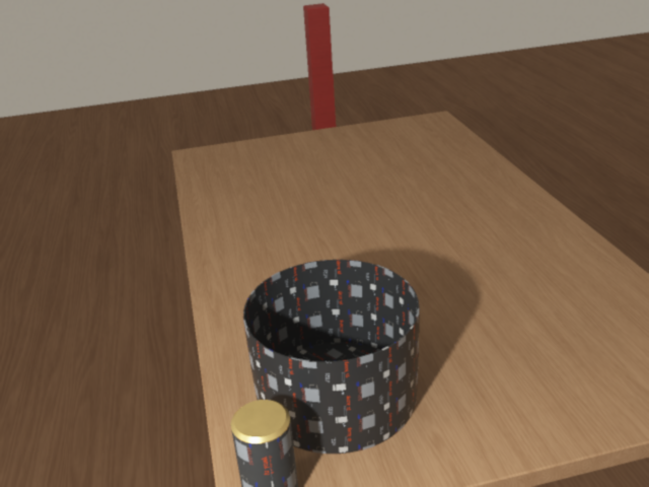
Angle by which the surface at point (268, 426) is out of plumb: 90°
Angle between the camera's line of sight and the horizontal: 30°
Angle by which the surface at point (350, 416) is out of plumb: 1°
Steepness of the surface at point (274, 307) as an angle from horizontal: 90°
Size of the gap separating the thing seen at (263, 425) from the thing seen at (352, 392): 4 cm
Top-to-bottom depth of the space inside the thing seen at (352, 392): 15 cm
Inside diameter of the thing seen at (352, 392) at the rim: 22 cm
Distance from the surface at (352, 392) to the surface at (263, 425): 12 cm
